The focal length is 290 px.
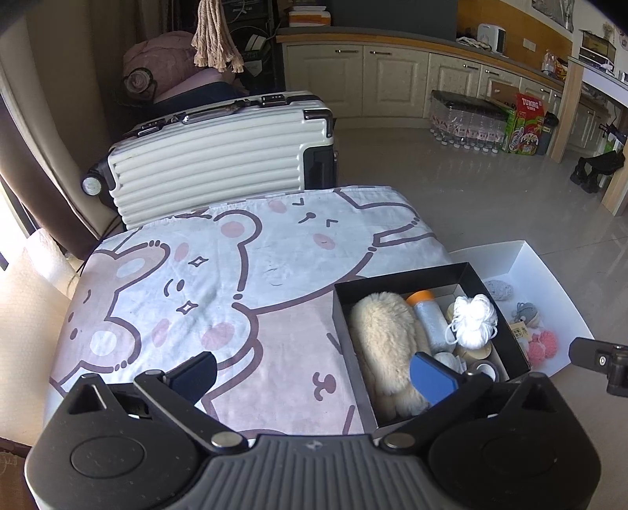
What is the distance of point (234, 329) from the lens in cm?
39.1

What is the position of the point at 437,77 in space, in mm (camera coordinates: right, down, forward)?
(634, -1066, 1107)

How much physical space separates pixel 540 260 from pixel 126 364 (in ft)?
2.758

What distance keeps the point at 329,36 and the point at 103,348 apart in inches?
53.03

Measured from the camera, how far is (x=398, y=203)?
57.0 cm

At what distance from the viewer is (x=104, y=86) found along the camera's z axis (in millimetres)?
514

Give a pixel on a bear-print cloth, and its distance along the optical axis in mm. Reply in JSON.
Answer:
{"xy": [196, 274], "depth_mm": 461}

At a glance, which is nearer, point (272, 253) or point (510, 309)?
point (272, 253)

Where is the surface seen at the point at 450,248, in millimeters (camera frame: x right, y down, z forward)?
(376, -106, 735)

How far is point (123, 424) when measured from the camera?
58 millimetres

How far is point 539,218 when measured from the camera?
839 millimetres

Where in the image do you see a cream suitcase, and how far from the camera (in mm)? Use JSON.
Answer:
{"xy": [220, 156], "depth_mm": 504}

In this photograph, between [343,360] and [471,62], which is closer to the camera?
[343,360]

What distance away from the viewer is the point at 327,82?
1.105 m

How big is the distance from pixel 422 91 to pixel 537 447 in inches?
63.23

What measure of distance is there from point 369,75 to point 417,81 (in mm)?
258

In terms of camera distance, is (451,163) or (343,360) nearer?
(343,360)

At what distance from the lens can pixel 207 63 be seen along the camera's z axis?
13.39 inches

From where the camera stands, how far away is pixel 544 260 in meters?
0.697
